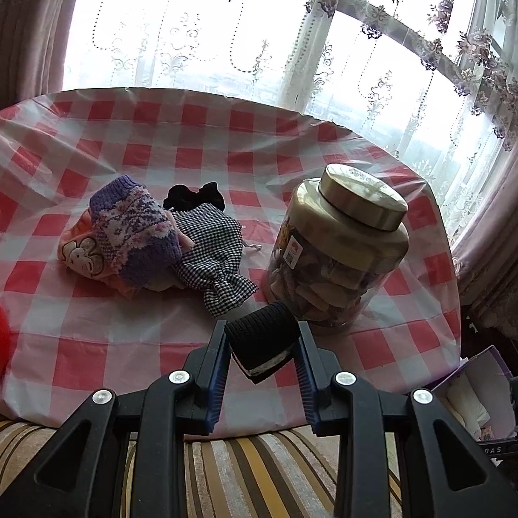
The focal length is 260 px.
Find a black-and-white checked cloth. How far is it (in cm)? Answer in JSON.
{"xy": [209, 269], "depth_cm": 27.5}
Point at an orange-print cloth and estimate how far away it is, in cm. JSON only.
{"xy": [79, 251], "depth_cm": 25.3}
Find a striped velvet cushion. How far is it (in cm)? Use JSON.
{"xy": [282, 474], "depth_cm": 13.9}
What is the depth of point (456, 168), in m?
0.84
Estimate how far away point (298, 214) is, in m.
0.25
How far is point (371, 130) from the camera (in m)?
0.74
